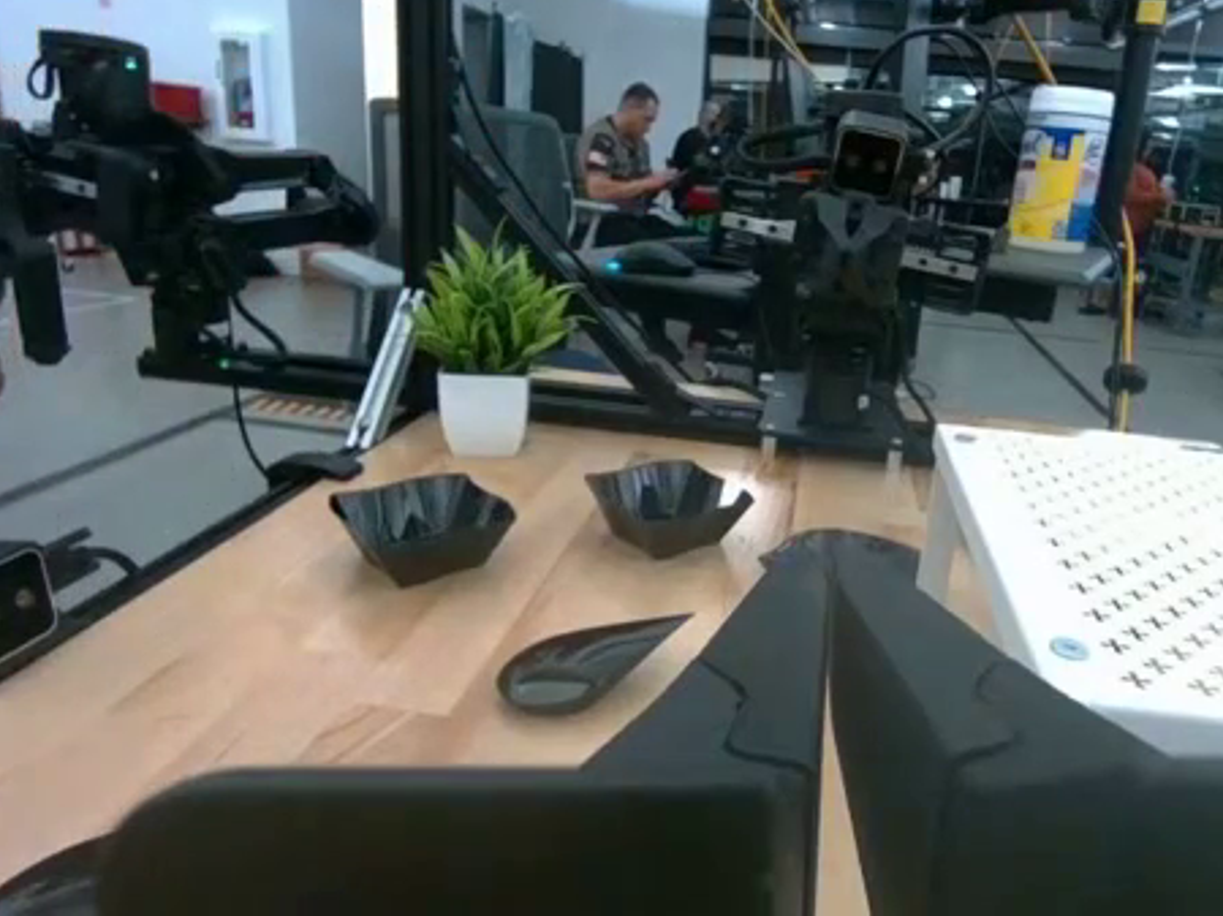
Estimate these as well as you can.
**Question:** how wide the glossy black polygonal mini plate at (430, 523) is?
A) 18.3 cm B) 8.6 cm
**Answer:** B)

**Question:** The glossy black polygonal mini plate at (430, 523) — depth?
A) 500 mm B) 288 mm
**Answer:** A)

